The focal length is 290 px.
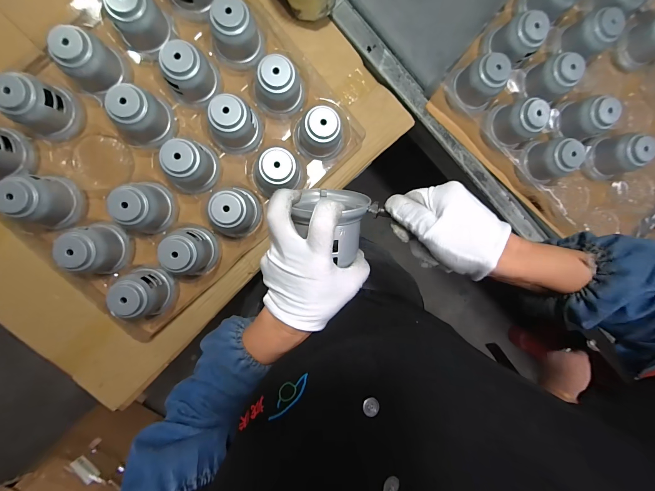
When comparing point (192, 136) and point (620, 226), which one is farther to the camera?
point (620, 226)

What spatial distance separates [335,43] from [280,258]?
19.36 inches

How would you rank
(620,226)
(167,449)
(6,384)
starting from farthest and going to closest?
(6,384) > (620,226) > (167,449)

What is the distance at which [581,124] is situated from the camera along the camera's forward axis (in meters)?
0.543

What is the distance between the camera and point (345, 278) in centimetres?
28.1

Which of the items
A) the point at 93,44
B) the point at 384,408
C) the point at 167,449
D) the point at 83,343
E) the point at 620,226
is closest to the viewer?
the point at 384,408

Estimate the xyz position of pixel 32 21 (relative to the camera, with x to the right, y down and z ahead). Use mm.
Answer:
(-565, -429, 547)

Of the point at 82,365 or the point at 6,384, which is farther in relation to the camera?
the point at 6,384

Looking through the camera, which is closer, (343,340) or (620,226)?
(343,340)

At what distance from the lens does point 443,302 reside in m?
1.416

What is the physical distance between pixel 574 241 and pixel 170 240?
51.1 centimetres

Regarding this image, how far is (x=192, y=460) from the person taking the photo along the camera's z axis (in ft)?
0.826

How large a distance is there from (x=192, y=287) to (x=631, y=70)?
973 mm

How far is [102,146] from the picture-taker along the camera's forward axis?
1.639 feet

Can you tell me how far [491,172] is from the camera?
601 mm

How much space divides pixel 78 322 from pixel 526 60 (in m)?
0.984

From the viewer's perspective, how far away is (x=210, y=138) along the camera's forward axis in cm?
52.0

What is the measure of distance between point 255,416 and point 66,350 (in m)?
0.522

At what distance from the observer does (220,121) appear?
447 millimetres

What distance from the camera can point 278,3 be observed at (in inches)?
20.55

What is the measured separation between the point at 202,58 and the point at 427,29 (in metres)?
0.422

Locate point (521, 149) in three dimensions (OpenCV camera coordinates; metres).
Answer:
(0.386, -0.191, 0.568)

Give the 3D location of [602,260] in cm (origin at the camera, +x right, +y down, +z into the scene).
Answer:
(21.7, 1.2, 22.5)
